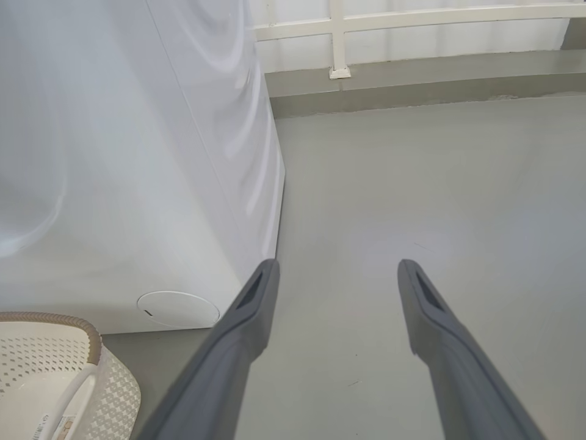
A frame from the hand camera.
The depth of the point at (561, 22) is 85 centimetres.
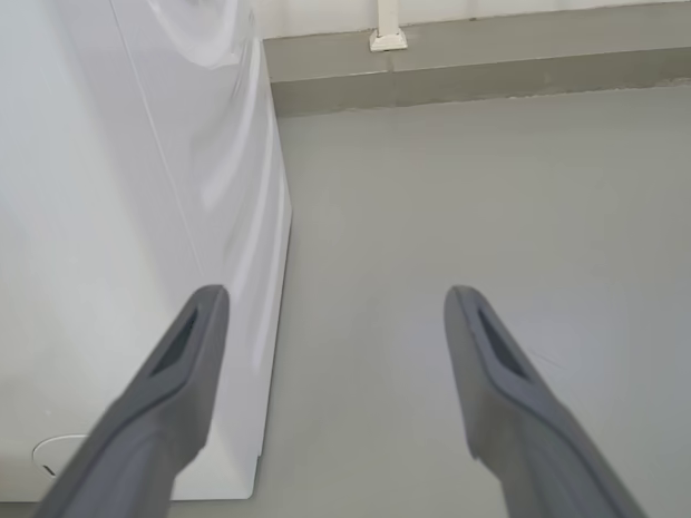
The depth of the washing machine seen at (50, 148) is 23 centimetres.
